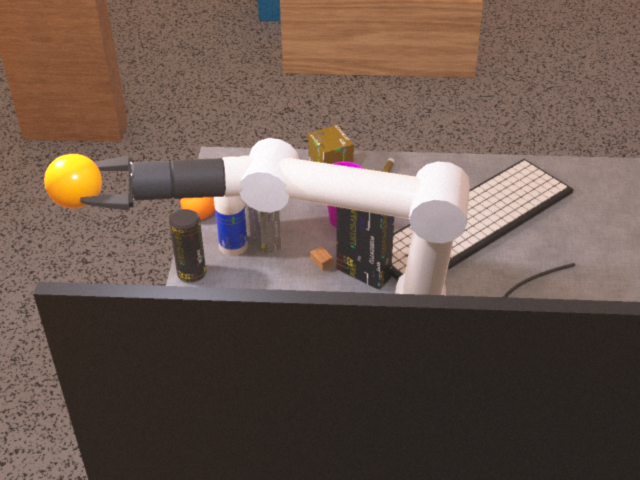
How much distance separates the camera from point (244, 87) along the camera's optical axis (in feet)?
12.01

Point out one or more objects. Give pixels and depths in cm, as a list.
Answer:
- box [364,245]: 166.7 cm
- bottle [231,225]: 173.5 cm

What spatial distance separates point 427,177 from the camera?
134.6 centimetres

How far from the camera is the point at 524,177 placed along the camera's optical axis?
1.93 meters

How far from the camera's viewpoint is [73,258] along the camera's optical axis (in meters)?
2.96

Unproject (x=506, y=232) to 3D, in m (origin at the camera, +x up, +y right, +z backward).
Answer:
(0.014, 0.351, -1.815)

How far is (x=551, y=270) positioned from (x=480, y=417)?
0.62m

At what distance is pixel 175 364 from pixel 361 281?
0.64m

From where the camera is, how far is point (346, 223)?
166.3 cm

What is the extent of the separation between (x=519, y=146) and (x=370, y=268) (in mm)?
1814

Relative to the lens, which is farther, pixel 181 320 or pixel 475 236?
pixel 475 236

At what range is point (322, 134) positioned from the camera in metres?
1.92

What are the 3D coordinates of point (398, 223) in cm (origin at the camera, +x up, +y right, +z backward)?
(3.2, 15.0, -184.7)

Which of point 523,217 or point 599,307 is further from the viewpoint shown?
point 523,217

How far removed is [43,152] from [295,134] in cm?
88.2

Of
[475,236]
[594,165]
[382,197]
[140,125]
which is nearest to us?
[382,197]

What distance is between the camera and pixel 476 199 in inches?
73.67

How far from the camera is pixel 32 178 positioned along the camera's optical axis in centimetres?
325.6
